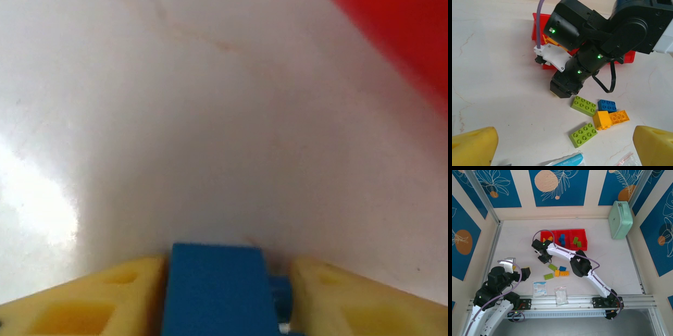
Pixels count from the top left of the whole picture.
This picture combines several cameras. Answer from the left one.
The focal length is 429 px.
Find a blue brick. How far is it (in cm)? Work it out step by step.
Pixel: (220, 320)
Opposite edges: (163, 314), (276, 314)
Size in pixels = 276 - 163 = 113 px
True size ≈ 1.9 cm
Distance from the camera = focal length × true size / size in pixels = 429 × 1.9 / 113 = 7.2 cm
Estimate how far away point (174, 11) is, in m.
0.079
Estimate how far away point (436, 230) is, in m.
0.093
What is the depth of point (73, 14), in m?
0.078
